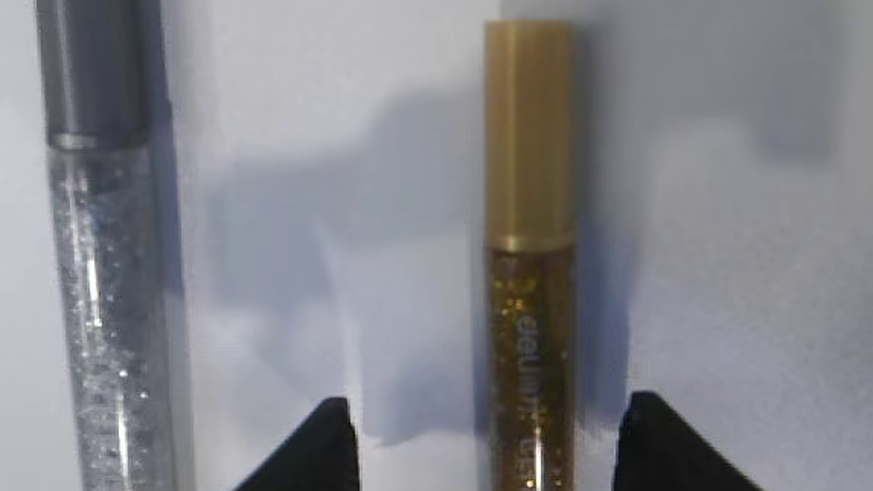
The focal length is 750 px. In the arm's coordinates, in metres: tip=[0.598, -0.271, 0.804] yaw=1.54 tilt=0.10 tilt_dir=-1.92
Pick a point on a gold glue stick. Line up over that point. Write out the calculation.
Gold glue stick: pixel (530, 380)
Where the gripper would land: (483, 416)
Offset right in the image ≈ 0.008 m
Offset up in the image ≈ 0.009 m
Image right, in the arm's axes = (cos(yaw), sin(yaw)) = (cos(1.54), sin(1.54)) = (0.031, 1.000)
Image up, in the arm's axes = (-sin(yaw), cos(yaw)) = (-1.000, 0.031)
Move = offset right × image right + offset up × image up = 0.008 × (0.031, 1.000) + 0.009 × (-1.000, 0.031) = (-0.009, 0.008) m
New position = tip + move = (0.598, -0.271) + (-0.009, 0.008) = (0.589, -0.263) m
Length of the move = √((-0.009)² + 0.008²) = 0.012 m
Lined up before moving (within 0.02 m)? 0.012 < 0.02, so yes
